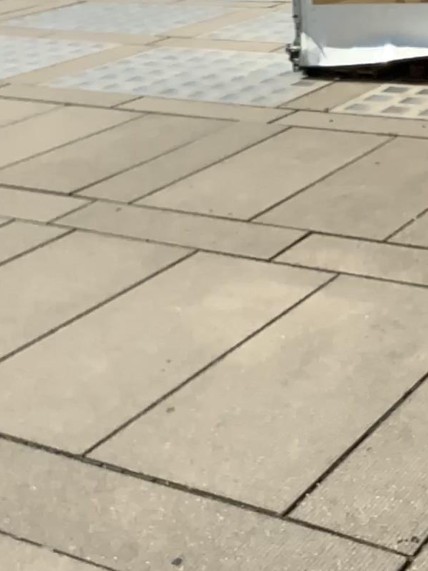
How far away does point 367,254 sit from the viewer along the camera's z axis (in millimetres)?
4950

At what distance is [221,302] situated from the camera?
461 cm

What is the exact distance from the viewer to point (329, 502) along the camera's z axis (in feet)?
10.7

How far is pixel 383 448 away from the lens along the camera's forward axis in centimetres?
350

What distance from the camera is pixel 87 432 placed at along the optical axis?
12.4 feet

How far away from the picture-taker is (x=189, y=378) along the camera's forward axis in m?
4.05
